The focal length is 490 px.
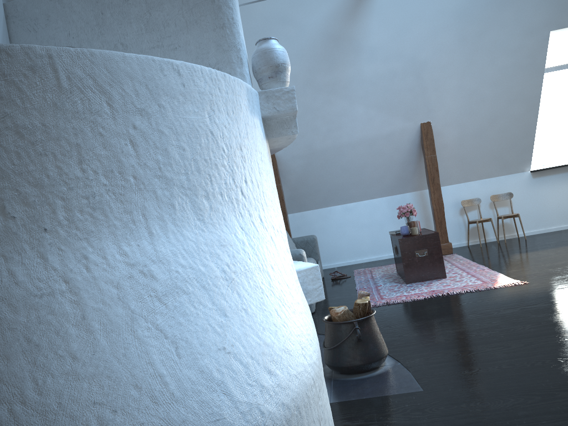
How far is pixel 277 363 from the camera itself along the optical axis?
5.08 feet

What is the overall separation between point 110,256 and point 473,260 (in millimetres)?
5333

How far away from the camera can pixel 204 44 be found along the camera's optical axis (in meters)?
2.45

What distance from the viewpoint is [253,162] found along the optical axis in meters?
2.17

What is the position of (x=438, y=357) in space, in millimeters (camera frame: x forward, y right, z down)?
(2818, 885, 828)

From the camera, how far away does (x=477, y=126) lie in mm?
6851

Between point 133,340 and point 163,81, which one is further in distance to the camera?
point 163,81

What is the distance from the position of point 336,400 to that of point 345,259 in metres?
5.30

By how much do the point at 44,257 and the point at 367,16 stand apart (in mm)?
5329

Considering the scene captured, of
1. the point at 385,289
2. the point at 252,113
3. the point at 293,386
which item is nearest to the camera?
the point at 293,386

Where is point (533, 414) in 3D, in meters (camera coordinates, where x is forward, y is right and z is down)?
(1.97, 1.00, 0.81)

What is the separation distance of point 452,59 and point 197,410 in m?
5.98

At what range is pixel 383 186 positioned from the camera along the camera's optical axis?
7495 millimetres

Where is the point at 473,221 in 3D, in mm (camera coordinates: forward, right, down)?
(7144, 2751, 125)

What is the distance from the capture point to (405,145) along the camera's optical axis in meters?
7.02

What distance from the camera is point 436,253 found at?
204 inches

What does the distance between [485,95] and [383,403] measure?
5351mm

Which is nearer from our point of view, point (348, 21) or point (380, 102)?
point (348, 21)

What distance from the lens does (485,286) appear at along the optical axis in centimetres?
442

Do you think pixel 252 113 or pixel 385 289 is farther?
pixel 385 289

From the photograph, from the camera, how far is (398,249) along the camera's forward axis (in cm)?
541

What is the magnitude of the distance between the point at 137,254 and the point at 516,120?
6.58 metres

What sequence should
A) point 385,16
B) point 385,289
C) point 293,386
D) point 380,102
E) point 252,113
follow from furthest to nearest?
point 380,102
point 385,16
point 385,289
point 252,113
point 293,386
